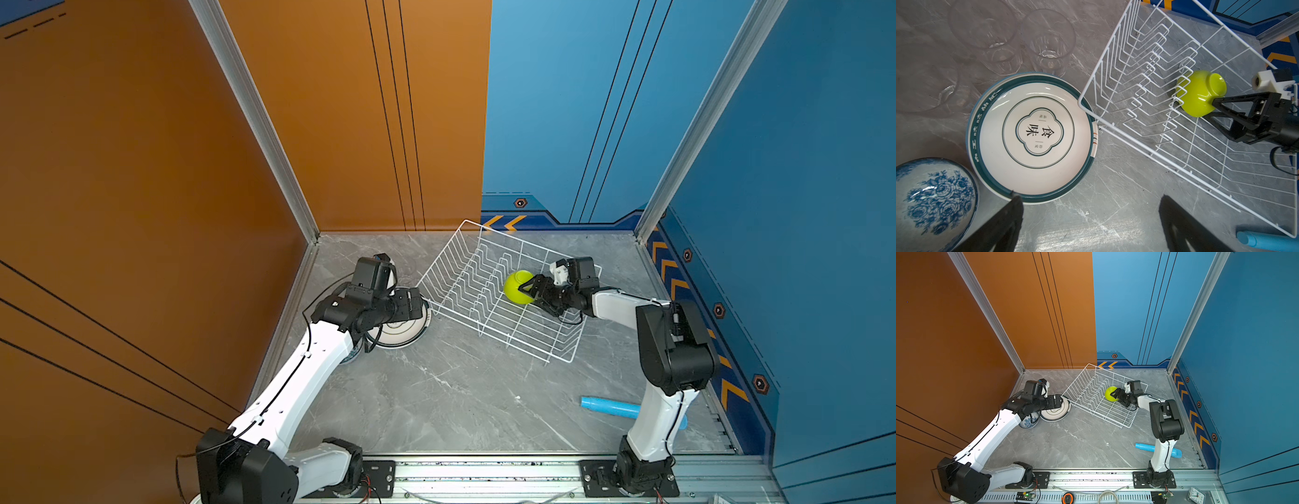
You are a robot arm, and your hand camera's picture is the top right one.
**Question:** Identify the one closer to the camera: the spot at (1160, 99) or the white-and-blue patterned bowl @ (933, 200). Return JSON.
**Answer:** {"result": "white-and-blue patterned bowl @ (933, 200)"}

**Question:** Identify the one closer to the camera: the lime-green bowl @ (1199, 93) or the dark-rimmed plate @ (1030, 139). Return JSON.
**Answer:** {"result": "dark-rimmed plate"}

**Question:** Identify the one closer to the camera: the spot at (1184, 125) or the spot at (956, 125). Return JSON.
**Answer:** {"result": "spot at (956, 125)"}

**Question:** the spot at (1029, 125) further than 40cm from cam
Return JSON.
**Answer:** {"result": false}

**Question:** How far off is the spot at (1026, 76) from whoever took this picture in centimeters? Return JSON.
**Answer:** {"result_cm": 24.3}

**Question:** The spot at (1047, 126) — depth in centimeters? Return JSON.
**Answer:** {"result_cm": 25.1}

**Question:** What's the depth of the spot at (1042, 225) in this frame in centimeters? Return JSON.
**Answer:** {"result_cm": 25.2}

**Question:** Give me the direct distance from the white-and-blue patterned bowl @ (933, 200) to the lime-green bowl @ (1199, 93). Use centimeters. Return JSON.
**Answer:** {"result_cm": 51.9}

